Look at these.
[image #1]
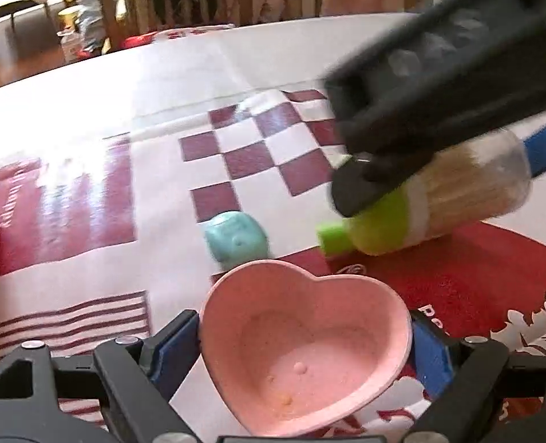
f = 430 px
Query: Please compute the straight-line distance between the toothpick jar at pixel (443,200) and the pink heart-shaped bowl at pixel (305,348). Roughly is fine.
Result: 0.07 metres
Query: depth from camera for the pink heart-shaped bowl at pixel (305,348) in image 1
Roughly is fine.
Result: 0.15 metres
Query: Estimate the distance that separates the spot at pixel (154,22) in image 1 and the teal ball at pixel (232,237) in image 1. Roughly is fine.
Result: 1.65 metres
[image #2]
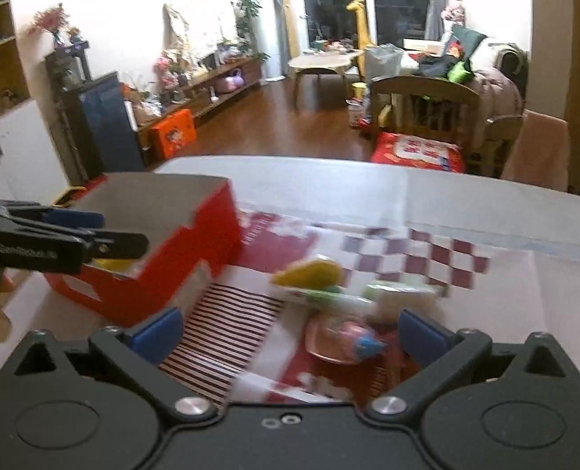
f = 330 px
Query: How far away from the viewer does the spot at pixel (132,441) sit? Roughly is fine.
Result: 0.04 metres
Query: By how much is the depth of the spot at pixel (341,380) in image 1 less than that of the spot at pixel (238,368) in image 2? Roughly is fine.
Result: 0.19 metres
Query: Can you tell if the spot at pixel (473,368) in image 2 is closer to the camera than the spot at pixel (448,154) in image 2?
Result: yes
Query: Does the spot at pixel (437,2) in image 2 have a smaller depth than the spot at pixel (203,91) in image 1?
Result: no
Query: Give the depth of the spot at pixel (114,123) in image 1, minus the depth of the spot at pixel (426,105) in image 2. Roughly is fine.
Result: -1.27 metres
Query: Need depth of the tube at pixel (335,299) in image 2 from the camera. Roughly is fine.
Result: 0.34 metres
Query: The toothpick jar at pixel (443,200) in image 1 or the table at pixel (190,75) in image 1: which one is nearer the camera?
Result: the toothpick jar
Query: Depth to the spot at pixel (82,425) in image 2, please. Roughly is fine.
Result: 0.04 metres
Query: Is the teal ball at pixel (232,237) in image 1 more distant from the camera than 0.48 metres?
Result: no
